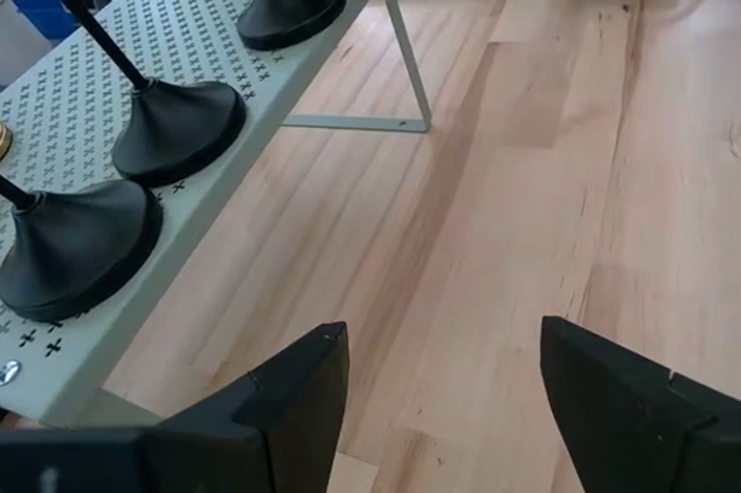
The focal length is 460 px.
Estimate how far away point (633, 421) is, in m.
0.071
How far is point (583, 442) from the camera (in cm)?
8.6
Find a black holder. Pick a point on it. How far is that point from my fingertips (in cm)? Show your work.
Where the fingertips would meet: pixel (448, 340), depth ≈ 11.0 cm
Black holder: pixel (87, 232), depth ≈ 17.4 cm
Ahead = object depth - fingertip depth = 17.4 - 11.0 = 6.4 cm
Right of the fingertips ≈ -13.2 cm
Down from the fingertips ≈ -3.0 cm
Distance = sqrt(ahead^2 + right^2 + down^2) = sqrt(6.4^2 + (-13.2)^2 + (-3.0)^2) = 15.0 cm
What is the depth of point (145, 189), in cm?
19.3
